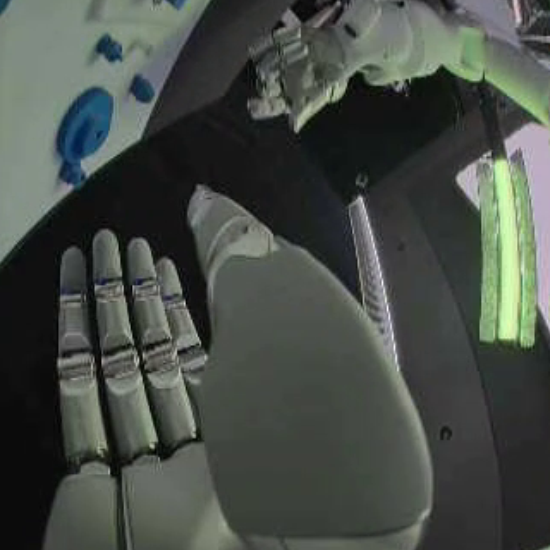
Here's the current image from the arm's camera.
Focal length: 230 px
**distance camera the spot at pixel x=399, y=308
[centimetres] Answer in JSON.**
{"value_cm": 175}

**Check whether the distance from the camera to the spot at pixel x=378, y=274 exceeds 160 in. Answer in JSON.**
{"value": false}

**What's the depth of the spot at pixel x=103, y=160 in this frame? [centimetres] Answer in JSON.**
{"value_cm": 23}

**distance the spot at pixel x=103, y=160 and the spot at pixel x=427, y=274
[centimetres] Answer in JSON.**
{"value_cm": 210}

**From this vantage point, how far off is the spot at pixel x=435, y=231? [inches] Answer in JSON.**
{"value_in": 73}

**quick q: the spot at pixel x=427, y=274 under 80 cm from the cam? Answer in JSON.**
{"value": false}

